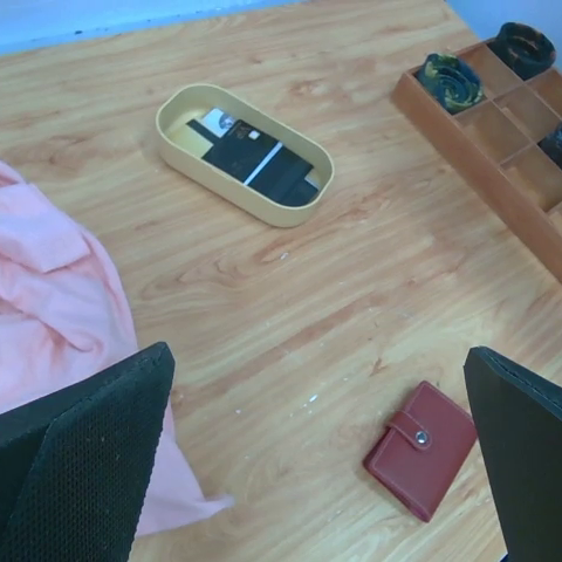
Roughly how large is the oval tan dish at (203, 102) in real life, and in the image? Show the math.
Actual size ≈ 19.4 cm
Edges: (161, 107), (320, 200)
Size in the image = √((320 − 161)² + (200 − 107)²) = 184 px
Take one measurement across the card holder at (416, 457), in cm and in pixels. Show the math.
Actual size ≈ 7.6 cm
Edges: (387, 428), (458, 471)
Size in the image = √((458 − 387)² + (471 − 428)²) = 83 px
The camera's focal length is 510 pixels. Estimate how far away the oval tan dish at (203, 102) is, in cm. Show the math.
Depth = focal length × actual size ÷ size in the image = 510 × 19.4 ÷ 184 = 53.8 cm
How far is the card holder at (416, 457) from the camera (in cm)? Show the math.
Depth = focal length × actual size ÷ size in the image = 510 × 7.6 ÷ 83 = 46.7 cm
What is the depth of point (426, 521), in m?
0.433
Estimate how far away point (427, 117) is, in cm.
65.5
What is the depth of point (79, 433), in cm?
9.2
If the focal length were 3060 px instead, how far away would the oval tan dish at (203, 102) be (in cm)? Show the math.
Depth = focal length × actual size ÷ size in the image = 3060 × 19.4 ÷ 184 = 322.6 cm
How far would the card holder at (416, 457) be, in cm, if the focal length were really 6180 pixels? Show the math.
Depth = focal length × actual size ÷ size in the image = 6180 × 7.6 ÷ 83 = 565.9 cm
